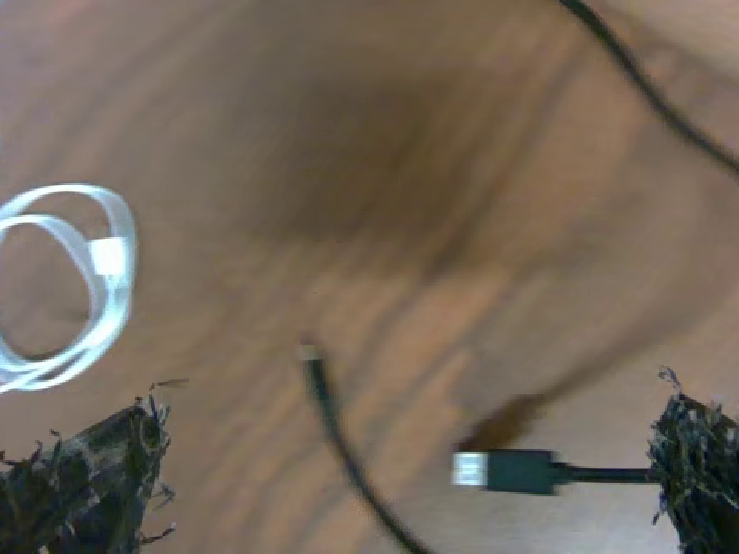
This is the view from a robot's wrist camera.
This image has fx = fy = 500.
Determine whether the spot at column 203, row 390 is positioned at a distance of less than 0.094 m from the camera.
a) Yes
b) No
b
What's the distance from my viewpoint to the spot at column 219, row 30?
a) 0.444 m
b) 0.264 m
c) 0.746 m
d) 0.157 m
b
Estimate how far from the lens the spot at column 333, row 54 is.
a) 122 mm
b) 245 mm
b
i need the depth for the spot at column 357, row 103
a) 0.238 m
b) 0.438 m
a
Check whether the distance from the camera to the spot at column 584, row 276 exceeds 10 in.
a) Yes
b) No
b
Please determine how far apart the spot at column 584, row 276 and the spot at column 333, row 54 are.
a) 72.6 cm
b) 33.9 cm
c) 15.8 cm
c
